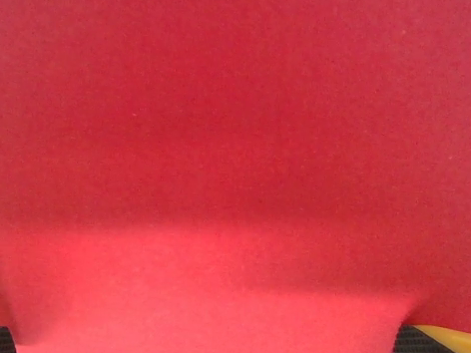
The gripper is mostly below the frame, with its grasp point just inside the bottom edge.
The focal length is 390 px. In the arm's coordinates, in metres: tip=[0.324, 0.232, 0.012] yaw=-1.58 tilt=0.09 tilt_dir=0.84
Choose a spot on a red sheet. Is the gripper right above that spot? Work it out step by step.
Red sheet: at (198, 172)
Going straight down, the gripper lands at: (205, 340)
Error right in the image: about -0.001 m
Error up in the image: about 0.043 m
Image right, in the arm's axes = (cos(yaw), sin(yaw)) = (cos(-1.58), sin(-1.58)) = (-0.009, -1.000)
Image up, in the arm's axes = (-sin(yaw), cos(yaw)) = (1.000, -0.009)
Move = error right * image right + error up * image up = -0.001 * (-0.009, -1.000) + 0.043 * (1.000, -0.009) = (0.043, 0.001) m
Target = tip + move = (0.324, 0.232) + (0.043, 0.001) = (0.367, 0.233) m
Distance to move = sqrt(0.043^2 + 0.001^2) = 0.043 m
Lined up (within 0.02 m)? 0.043 >= 0.02, so no
